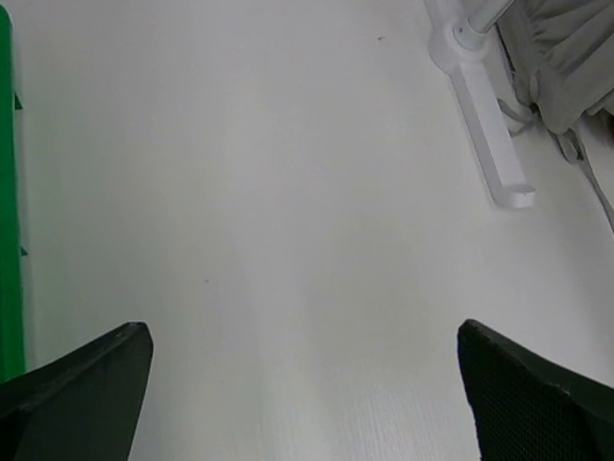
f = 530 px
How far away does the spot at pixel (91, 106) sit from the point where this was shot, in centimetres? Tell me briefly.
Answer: 44.7 cm from the camera.
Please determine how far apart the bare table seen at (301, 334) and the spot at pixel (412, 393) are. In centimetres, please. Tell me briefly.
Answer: Somewhere around 10.5 cm.
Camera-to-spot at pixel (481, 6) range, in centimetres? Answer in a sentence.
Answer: I'd say 51.8 cm.
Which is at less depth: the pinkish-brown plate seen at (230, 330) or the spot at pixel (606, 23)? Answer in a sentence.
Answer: I can't spot any pinkish-brown plate.
